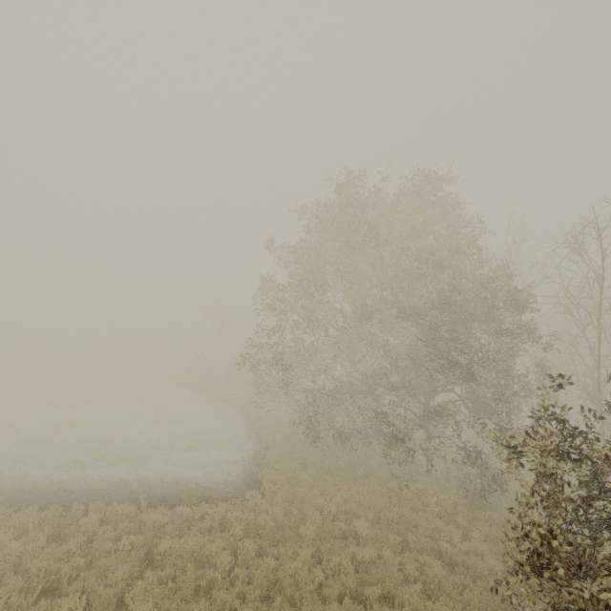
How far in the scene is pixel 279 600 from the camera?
21.7ft

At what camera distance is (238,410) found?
85.8ft

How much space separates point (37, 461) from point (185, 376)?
2629 centimetres

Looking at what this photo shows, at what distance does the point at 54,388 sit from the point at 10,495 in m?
21.8

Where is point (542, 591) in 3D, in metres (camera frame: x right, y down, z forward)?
(3.98, 4.79, 5.12)

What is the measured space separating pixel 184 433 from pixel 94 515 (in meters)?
10.3

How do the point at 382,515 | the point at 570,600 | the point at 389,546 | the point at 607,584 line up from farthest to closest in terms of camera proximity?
the point at 382,515 > the point at 389,546 > the point at 570,600 > the point at 607,584

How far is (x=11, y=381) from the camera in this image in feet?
89.7

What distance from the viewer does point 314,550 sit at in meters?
8.43

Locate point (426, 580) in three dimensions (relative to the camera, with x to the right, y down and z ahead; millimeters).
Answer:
(3169, 7227, 8016)

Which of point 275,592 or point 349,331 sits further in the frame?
point 349,331

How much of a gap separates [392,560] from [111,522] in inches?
320

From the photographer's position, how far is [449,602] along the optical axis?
7203mm

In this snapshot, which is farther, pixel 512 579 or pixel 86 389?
pixel 86 389

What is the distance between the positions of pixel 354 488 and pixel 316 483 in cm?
160

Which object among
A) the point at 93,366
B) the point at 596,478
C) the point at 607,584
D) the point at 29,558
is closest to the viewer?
the point at 607,584

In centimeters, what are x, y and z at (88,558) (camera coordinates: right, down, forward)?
(-513, 596, 721)

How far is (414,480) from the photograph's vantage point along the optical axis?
13.9 meters

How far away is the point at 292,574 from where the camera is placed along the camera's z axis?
24.6 ft

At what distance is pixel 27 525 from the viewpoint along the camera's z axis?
7949mm

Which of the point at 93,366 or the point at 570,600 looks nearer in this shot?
the point at 570,600

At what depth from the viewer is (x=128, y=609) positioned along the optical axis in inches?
245
